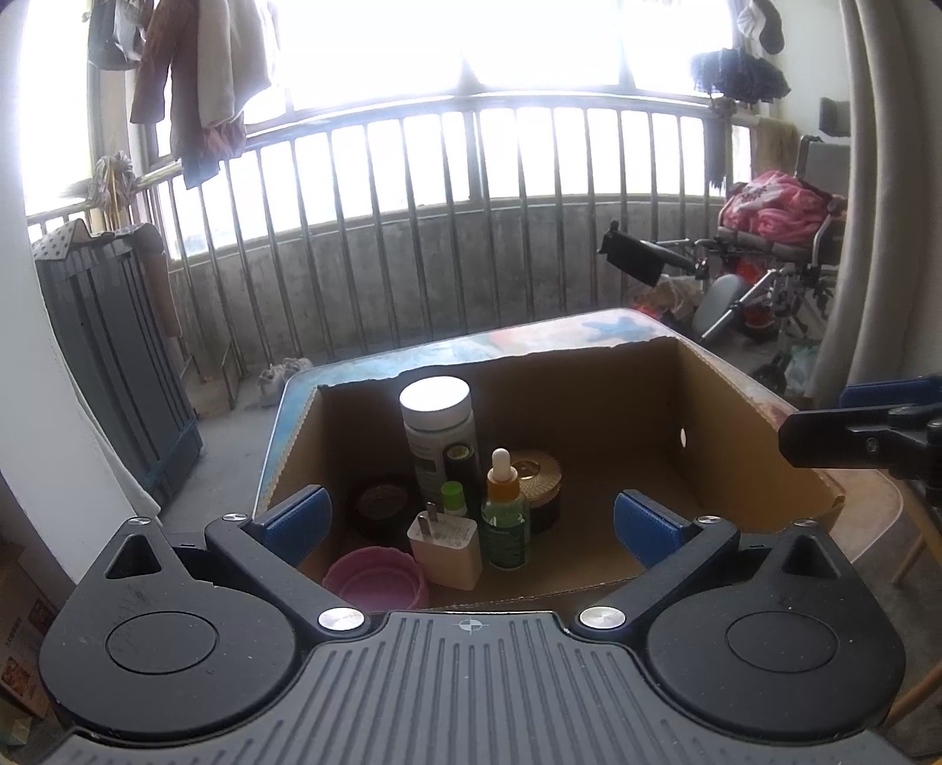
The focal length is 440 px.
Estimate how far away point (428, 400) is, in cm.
30.6
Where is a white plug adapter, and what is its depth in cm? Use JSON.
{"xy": [445, 551], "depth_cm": 26.5}
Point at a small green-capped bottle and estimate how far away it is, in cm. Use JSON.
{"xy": [453, 497], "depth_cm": 28.5}
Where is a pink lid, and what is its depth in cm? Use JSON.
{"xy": [374, 580], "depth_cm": 27.4}
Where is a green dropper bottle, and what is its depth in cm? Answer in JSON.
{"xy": [504, 518], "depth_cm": 27.6}
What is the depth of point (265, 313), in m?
1.739
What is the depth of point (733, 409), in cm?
28.3
